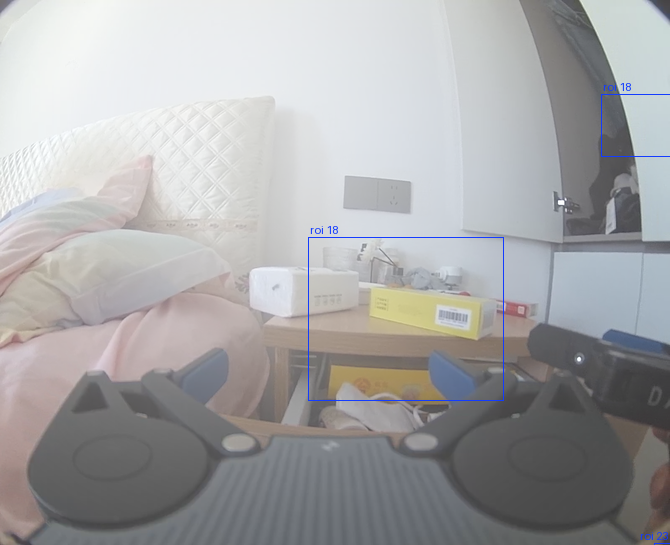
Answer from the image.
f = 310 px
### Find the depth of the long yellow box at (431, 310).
roughly 13.4 in

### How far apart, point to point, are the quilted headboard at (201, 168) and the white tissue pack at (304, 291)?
roughly 17.5 in

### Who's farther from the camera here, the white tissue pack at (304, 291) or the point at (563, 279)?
the point at (563, 279)

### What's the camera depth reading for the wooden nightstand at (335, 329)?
roughly 13.0 in

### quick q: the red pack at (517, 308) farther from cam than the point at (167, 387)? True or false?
true

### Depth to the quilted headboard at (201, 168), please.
roughly 24.4 in

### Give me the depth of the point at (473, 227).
roughly 29.0 in

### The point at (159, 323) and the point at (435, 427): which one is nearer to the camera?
the point at (435, 427)

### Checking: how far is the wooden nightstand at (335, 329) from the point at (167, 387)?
roughly 10.1 in

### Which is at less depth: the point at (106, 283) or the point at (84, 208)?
the point at (106, 283)

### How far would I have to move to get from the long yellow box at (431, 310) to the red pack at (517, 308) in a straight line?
roughly 8.9 in

